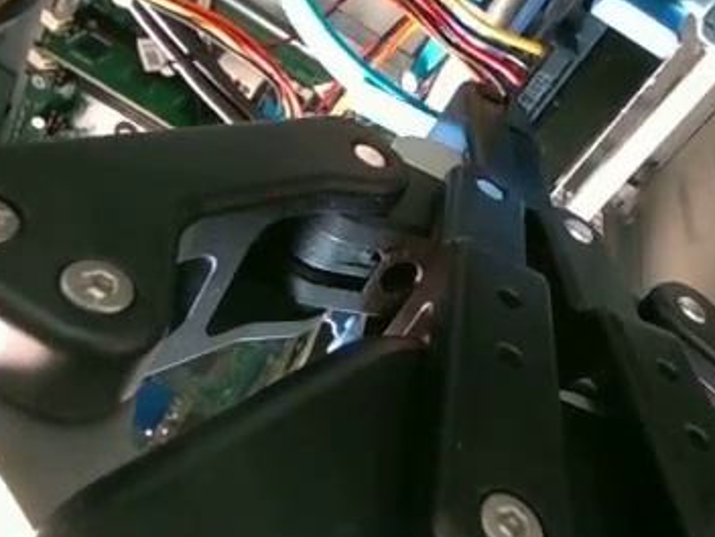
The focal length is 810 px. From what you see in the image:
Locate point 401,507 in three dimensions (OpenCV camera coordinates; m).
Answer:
(0.004, 0.021, 0.073)

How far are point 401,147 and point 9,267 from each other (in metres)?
0.073

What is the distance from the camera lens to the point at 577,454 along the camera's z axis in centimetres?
8.6

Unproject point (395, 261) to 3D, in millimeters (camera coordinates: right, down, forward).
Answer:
(5, -1, 111)

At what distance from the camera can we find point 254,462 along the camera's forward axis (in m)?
0.072

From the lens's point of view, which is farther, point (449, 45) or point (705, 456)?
point (449, 45)

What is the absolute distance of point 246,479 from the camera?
0.070 meters

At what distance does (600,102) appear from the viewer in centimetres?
16.0

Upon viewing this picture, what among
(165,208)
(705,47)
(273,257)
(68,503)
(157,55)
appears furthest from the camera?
(157,55)

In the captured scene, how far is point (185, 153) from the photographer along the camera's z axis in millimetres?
98

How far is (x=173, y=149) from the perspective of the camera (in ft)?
0.318

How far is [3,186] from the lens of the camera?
0.081 meters

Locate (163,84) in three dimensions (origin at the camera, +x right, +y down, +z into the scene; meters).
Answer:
(-0.079, -0.075, 0.329)

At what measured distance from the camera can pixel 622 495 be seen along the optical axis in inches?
3.25

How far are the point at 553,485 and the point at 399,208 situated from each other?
0.181 ft

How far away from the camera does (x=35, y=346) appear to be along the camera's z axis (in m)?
0.071

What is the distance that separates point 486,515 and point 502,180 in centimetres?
7.3

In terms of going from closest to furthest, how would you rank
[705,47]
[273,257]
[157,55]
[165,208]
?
1. [165,208]
2. [273,257]
3. [705,47]
4. [157,55]

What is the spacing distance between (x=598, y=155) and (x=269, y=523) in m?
0.123

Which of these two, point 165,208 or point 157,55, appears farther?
point 157,55

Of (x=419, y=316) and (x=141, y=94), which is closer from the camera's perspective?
(x=419, y=316)

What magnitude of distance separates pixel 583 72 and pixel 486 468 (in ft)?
0.358
